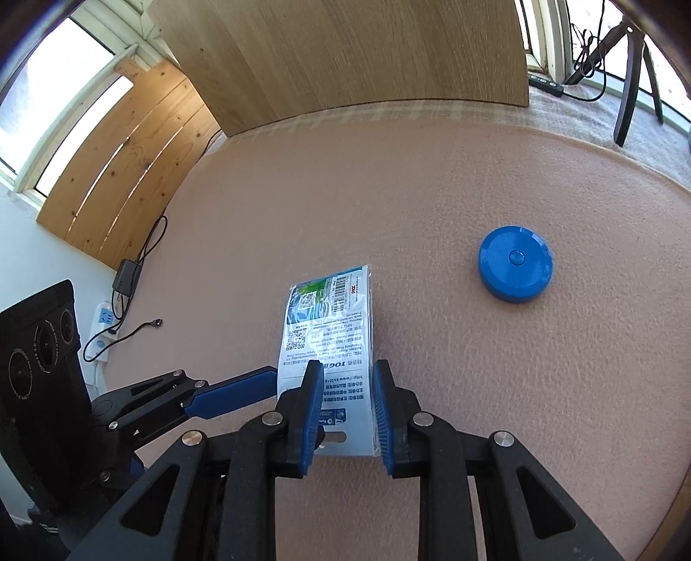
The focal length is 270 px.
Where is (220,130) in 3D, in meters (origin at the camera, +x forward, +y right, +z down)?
(0.463, -0.287, -0.384)

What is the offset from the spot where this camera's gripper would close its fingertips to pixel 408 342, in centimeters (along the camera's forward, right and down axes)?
(3.1, 3.7, -1.0)

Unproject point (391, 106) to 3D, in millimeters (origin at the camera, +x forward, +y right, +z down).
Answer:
(262, 55, -238)

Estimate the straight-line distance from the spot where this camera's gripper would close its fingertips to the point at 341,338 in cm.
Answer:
1.9

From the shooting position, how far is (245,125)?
40.4cm

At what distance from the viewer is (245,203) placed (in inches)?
11.83

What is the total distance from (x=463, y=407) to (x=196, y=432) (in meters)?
0.13

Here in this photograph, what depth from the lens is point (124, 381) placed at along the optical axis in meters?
0.30

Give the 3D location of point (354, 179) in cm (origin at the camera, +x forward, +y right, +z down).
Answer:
(23.3, 0.7, -11.3)

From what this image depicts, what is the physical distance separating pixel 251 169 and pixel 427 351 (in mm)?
337

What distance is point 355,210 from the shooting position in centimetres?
21.8

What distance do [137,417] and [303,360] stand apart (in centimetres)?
10.3

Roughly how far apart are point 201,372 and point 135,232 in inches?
16.09

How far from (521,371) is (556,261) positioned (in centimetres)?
7.7

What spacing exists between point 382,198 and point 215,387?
18.7 cm

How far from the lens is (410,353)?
157mm

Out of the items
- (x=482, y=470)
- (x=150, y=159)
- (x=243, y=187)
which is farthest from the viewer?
(x=150, y=159)

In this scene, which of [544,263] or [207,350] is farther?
[207,350]

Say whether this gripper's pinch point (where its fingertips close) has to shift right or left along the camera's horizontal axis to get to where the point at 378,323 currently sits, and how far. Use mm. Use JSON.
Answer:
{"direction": "right", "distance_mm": 20}

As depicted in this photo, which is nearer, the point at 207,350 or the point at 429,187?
the point at 429,187

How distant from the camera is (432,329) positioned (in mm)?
157

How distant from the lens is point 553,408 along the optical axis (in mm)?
108

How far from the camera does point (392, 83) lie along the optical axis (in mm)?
241

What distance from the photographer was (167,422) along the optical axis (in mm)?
114

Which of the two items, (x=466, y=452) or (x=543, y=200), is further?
(x=543, y=200)

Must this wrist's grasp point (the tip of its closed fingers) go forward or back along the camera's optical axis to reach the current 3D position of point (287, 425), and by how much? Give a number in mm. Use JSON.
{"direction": "back", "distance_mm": 52}

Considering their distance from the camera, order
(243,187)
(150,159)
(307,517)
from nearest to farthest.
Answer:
1. (307,517)
2. (243,187)
3. (150,159)
